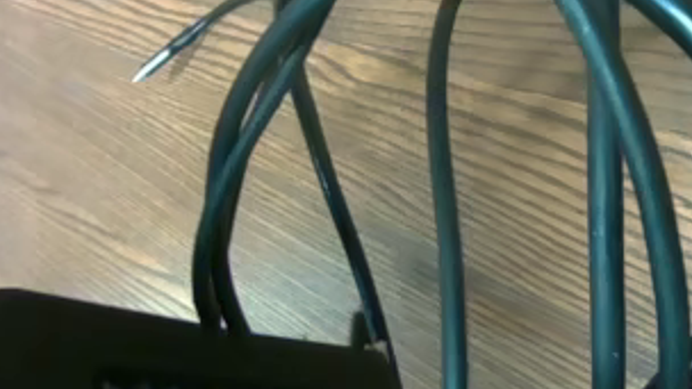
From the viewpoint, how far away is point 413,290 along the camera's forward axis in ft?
1.032

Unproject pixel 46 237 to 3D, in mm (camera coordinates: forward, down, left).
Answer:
(620, 35, 229)

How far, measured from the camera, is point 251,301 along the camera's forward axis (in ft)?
1.346

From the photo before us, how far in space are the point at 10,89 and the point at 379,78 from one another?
0.432m

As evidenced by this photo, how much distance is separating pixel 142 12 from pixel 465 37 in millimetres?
253

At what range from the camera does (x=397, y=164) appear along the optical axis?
1.036 feet

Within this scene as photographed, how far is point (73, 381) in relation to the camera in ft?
0.392

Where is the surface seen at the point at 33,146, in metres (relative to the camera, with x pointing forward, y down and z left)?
(0.624, -0.036, 0.239)

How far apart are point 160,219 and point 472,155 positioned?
0.255 meters

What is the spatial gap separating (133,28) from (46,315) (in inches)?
15.12

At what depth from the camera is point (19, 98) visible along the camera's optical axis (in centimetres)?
63.3

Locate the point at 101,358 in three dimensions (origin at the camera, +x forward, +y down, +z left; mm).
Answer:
(124, 26, 38)

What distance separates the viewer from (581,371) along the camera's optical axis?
0.830 ft

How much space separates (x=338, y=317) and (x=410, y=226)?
0.069 meters

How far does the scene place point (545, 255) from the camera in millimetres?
261

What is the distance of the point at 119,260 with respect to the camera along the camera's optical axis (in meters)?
0.527

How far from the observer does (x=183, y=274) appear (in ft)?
1.520

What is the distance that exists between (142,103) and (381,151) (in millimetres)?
212
